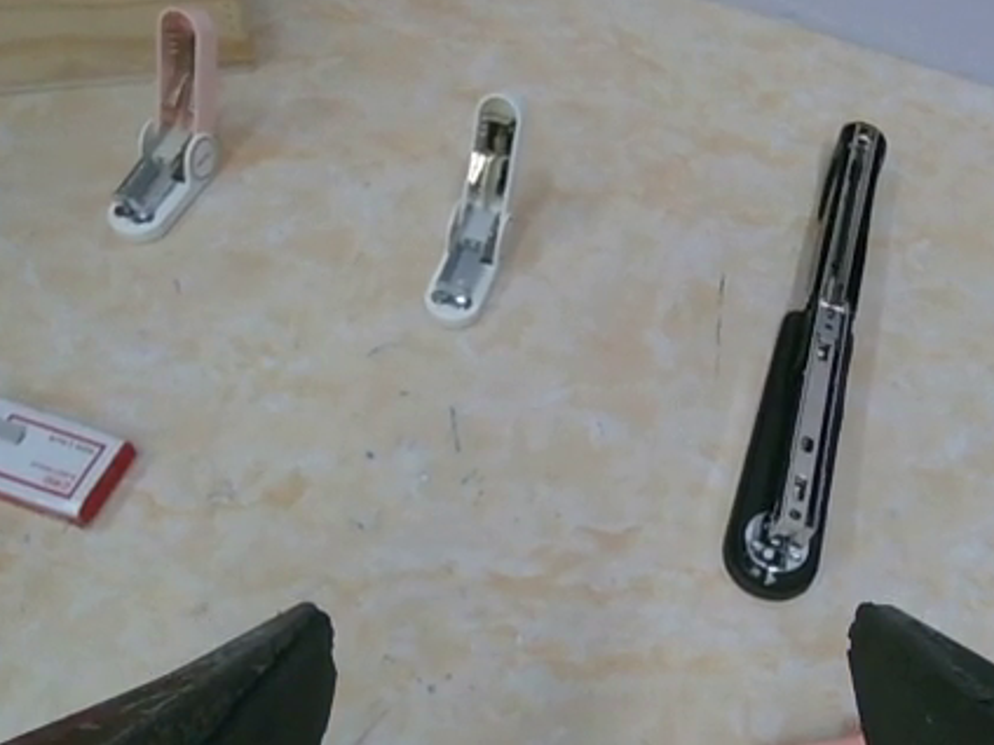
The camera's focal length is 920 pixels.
- What is the depth gap between the gripper fingertips and the red-and-white box at (29, 458), along the approach direction only? A rough figure will do. Spell it out.
- one hundred sixty-seven millimetres
- left or right to line up w/ the red-and-white box at (29, 458)?
- left
